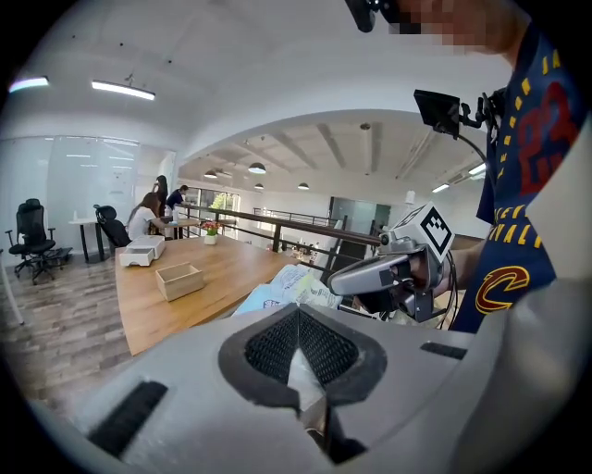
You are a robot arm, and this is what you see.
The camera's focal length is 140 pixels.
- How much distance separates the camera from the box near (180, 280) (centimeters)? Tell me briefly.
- The box near (180, 280) lies at roughly 41.1 centimeters from the camera.
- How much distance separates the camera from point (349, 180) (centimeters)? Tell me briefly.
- Point (349, 180) lies at roughly 598.2 centimeters from the camera.
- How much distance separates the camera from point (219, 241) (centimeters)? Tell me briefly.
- Point (219, 241) lies at roughly 119.1 centimeters from the camera.
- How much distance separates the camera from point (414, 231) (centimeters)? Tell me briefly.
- Point (414, 231) lies at roughly 14.7 centimeters from the camera.
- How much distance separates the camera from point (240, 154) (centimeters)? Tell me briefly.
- Point (240, 154) lies at roughly 531.9 centimeters from the camera.
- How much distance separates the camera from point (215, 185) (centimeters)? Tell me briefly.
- Point (215, 185) lies at roughly 621.9 centimeters from the camera.
